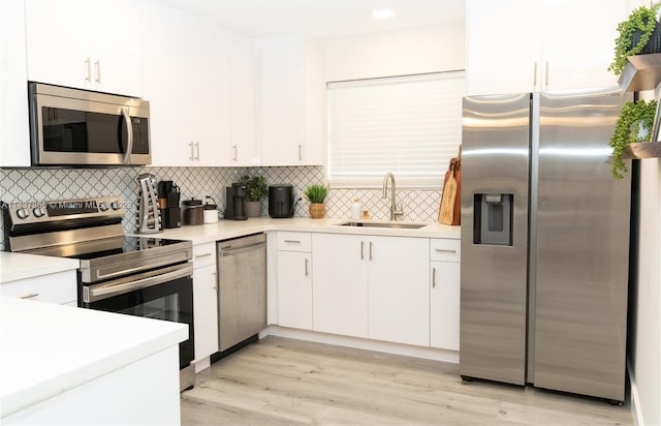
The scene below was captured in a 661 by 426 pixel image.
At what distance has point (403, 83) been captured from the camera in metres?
4.21

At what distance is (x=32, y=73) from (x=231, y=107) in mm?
1619

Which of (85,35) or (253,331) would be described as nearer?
(85,35)

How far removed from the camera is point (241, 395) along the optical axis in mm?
3092

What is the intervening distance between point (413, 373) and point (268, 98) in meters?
2.38

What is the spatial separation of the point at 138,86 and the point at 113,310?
53.8 inches

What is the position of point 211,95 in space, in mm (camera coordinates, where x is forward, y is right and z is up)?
(3824, -863, 848)

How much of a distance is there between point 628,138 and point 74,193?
2.92m

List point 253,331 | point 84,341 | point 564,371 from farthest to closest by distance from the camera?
point 253,331 > point 564,371 > point 84,341

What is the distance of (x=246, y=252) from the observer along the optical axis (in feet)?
12.3

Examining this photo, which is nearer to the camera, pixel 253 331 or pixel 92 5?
pixel 92 5

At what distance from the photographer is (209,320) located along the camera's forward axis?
3.41m

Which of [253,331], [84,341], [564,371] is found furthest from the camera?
[253,331]

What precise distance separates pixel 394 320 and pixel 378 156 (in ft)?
4.57

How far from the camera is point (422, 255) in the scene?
11.5ft

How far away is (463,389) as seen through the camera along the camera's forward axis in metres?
3.17

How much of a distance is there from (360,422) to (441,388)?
0.66 m

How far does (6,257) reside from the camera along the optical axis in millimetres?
2572

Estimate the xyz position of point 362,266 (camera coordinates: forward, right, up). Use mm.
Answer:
(3715, 221, -374)

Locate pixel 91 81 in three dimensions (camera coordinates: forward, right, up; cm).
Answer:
(289, -131, 72)

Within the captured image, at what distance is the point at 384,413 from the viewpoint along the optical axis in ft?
9.37

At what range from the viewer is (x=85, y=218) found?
3113 millimetres

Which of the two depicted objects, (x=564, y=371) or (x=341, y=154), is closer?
(x=564, y=371)
